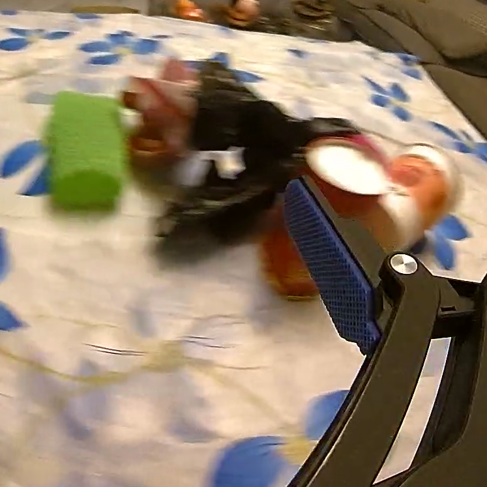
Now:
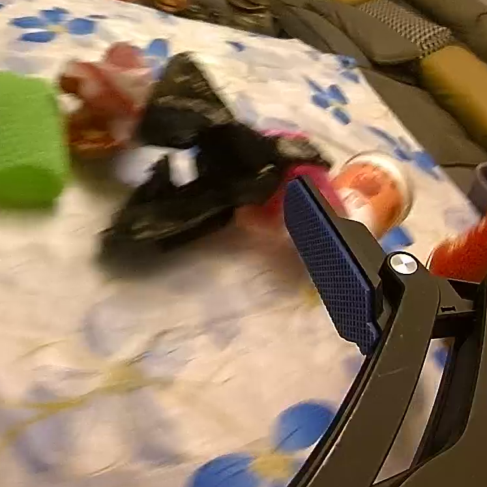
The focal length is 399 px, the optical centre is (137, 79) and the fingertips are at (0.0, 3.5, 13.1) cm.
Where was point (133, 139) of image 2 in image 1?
[187, 145]
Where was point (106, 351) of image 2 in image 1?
[151, 334]
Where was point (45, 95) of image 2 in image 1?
[107, 110]
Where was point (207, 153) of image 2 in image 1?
[248, 153]
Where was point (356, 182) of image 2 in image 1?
[400, 174]
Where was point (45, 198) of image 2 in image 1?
[106, 200]
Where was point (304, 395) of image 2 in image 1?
[338, 383]
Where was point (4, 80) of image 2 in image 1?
[69, 99]
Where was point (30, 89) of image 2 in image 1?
[92, 106]
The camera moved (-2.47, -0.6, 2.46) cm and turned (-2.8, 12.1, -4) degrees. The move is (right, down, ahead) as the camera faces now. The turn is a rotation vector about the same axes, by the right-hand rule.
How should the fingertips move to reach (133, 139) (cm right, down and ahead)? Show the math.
Match in image 1: (187, 145)
Lens distortion: small
With the camera's turn undone = (187, 145) rotated by (2.8, -12.1, 4) degrees = (98, 125)
Disparity in x = 98 - 133 = -35 px
Pixels from centre = 98 - 137 = -39 px
Depth = (focal length * move right - pixels from centre * move ahead) / disparity = (399 * (-2.47) - (-39) * 2.46) / (-35) = (-985.53 - (-95.94)) / (-35) = -889.59 / (-35) = 25.4 cm
Right of the camera = (x - centre x) * depth / focal length = (133 - 137) * 25.4 / 399 = -0.3 cm
Down from the camera = (y - centre y) * depth / focal length = (139 - 79) * 25.4 / 399 = 3.8 cm
Offset = (right, down, depth) - fingertips = (-0.3, 3.8, 25.4) - (0.0, 3.5, 13.1) = (-0.3, 0.3, 12.3) cm
Would closing now pinch that exact spot? no
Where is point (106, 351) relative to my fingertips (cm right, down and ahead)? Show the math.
Match in image 1: (151, 334)
Lens distortion: too large to triangulate
Depth by eye: about 15.6 cm
Right of the camera: about -1.5 cm
Down from the camera: about 12.9 cm
Offset = (right, down, depth) - fingertips = (-1.5, 12.9, 15.6) - (0.0, 3.5, 13.1) = (-1.5, 9.4, 2.5) cm
Would closing now pinch that exact spot? no
